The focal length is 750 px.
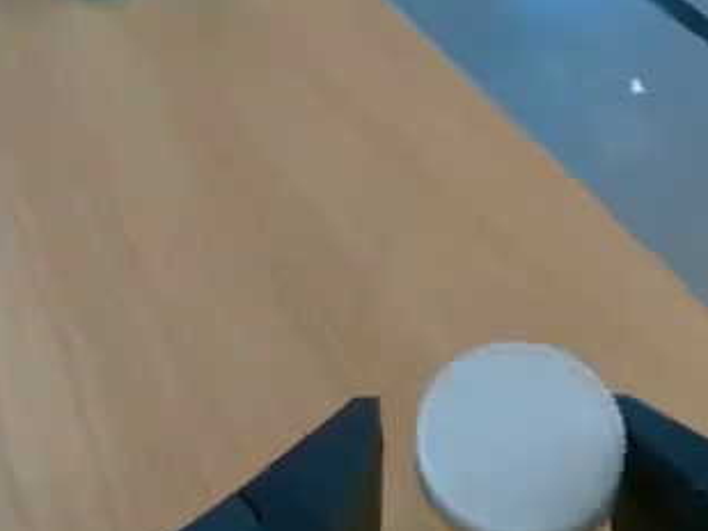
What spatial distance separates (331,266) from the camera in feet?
0.584

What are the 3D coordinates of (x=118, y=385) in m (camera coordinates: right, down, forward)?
(-0.050, 0.026, 0.163)

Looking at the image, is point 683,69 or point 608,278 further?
point 683,69

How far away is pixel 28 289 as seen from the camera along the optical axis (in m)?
0.177

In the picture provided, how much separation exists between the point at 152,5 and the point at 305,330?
0.123 metres

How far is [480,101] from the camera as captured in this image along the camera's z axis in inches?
8.14

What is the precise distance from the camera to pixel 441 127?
0.662 ft

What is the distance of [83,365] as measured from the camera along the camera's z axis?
166 mm

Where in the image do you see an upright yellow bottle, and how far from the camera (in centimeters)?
(514, 479), 8.4 centimeters

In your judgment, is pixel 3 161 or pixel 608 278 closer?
pixel 608 278

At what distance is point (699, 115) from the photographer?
1.540 m

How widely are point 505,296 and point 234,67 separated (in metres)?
0.104

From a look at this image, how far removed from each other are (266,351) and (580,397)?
91 millimetres

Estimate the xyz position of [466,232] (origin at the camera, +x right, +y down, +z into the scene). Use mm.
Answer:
(28, -8, 182)

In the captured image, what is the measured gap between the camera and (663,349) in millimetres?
162

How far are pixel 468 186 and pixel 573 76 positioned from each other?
1.550m

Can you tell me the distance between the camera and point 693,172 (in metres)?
1.450

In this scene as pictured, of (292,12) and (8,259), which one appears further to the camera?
(292,12)
